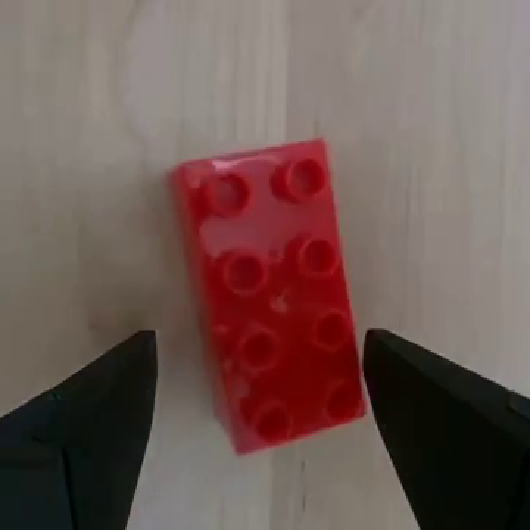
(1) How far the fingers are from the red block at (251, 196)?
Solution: 3.7 cm
